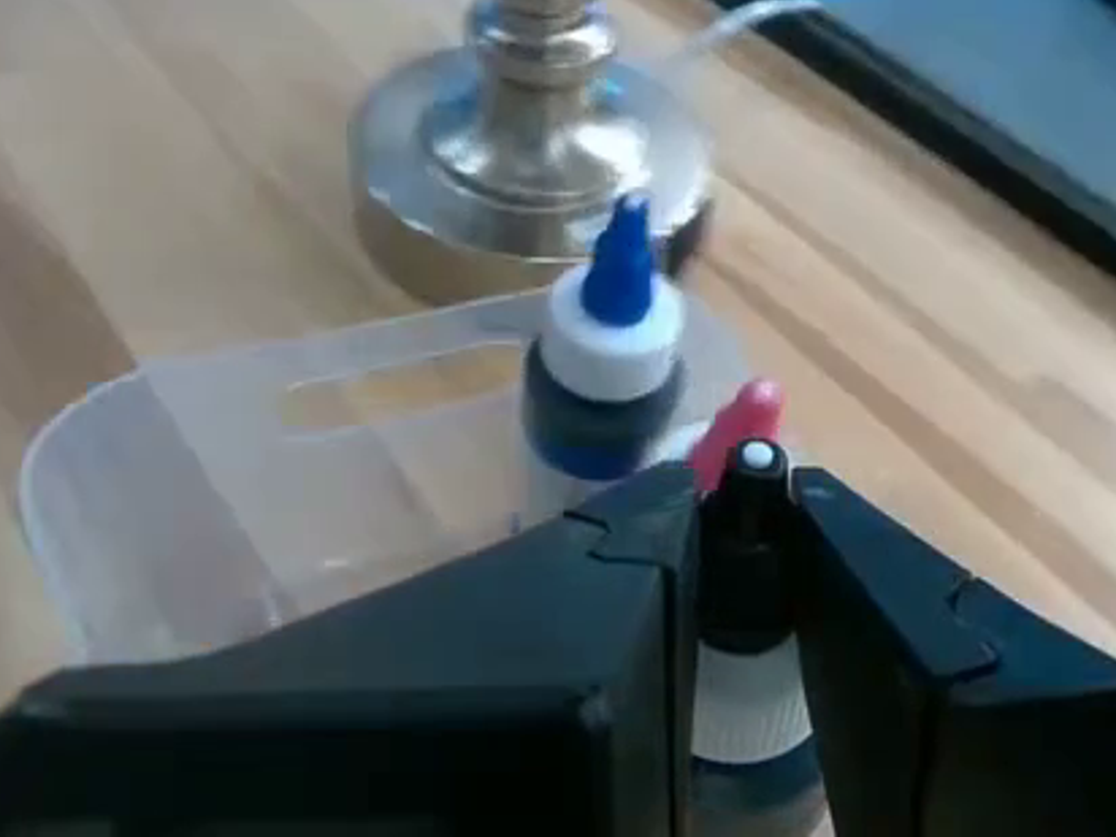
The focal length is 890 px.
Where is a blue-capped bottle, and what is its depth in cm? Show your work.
Pixel: (605, 375)
Opposite edges: (526, 354), (678, 354)
Size in pixels = 678 - 526 = 152 px
True size ≈ 3.1 cm
Depth = focal length * true size / size in pixels = 890 * 3.1 / 152 = 18.2 cm
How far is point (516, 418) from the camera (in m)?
0.27
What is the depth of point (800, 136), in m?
0.39
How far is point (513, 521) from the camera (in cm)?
24.8
